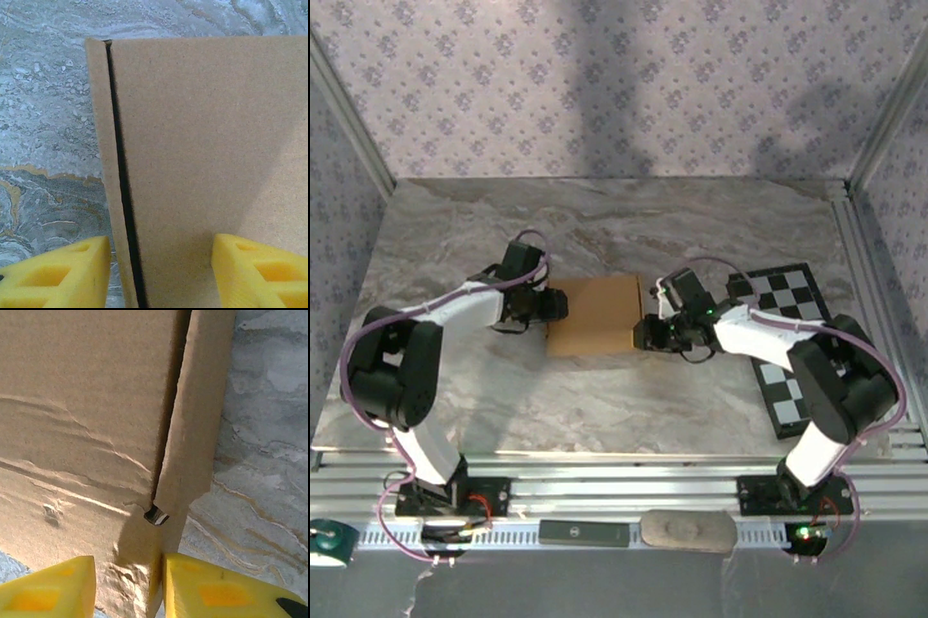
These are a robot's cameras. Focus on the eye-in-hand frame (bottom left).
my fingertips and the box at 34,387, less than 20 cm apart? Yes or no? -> yes
